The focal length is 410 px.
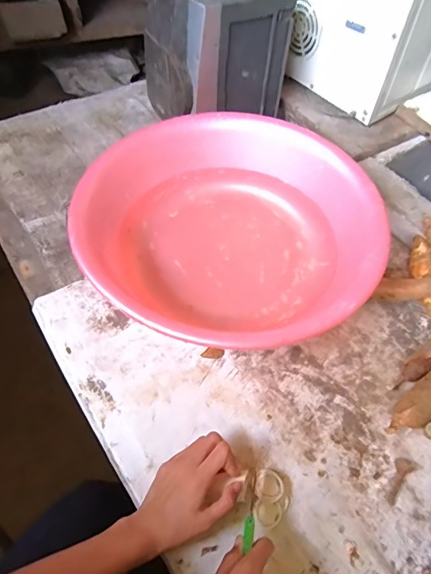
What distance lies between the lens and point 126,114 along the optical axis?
2.772 ft

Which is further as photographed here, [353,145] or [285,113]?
[285,113]

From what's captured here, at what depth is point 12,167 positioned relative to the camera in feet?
2.431

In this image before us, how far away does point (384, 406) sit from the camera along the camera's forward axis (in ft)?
1.703

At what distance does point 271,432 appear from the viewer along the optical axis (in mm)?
491

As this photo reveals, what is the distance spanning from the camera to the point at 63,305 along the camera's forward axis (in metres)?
0.584

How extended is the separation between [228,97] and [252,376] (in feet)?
1.645

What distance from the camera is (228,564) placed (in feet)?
1.202

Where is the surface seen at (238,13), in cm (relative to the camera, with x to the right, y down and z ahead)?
(3.7, -42.7, 63.6)

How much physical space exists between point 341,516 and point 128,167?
21.70 inches

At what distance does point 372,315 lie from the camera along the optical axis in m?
0.594

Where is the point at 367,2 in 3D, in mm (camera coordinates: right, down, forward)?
(255, -477, 682)

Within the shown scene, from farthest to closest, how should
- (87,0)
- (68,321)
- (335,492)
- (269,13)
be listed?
(87,0)
(269,13)
(68,321)
(335,492)

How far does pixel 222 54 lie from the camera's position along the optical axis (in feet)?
2.183

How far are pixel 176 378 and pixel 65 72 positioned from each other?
188.3 cm

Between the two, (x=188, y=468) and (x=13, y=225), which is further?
(x=13, y=225)

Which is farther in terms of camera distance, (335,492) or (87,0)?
(87,0)

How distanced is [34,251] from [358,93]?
64.6 cm

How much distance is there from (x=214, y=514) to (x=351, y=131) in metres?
0.698

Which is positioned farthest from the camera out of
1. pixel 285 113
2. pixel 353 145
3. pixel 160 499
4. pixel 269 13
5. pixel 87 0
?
pixel 87 0

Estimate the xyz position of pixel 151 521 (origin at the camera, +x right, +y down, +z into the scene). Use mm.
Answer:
(-62, 227, 394)

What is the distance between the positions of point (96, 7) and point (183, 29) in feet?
4.412

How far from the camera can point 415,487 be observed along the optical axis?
0.465 metres
